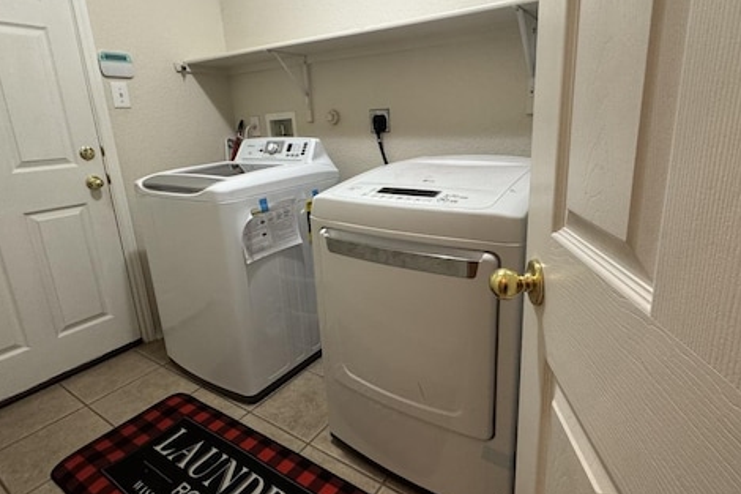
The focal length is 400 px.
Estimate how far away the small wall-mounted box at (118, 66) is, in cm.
192.4
